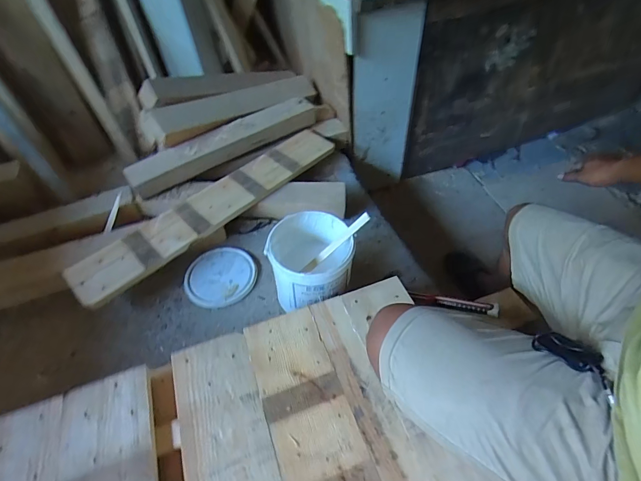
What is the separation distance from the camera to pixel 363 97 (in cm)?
120.3

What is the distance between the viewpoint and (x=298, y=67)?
1.691 meters

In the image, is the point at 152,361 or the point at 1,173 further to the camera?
the point at 1,173

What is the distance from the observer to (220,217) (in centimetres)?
96.1

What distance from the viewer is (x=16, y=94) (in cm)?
109.6

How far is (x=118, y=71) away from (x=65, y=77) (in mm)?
172

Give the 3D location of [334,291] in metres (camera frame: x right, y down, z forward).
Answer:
(0.031, 0.110, 0.753)

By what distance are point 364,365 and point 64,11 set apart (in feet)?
4.728

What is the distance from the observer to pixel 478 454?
41.7 cm

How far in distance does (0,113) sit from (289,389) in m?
1.067

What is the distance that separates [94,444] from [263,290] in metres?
0.449

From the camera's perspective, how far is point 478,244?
132.3 centimetres

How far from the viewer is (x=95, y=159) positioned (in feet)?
4.171

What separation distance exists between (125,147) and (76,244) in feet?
1.612

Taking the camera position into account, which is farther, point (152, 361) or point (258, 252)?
point (258, 252)

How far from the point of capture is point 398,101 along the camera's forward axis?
1.318 meters

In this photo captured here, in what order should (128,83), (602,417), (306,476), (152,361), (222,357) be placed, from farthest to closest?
1. (128,83)
2. (152,361)
3. (222,357)
4. (306,476)
5. (602,417)

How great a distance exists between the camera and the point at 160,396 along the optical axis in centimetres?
62.7

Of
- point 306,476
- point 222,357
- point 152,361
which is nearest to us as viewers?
point 306,476

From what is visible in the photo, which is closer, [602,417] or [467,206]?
[602,417]

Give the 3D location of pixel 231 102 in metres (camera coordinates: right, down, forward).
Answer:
(-0.309, -0.479, 1.217)

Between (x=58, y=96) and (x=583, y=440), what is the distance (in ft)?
5.017

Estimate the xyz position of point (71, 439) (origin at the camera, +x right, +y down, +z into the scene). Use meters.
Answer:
(-0.393, 0.313, 0.554)
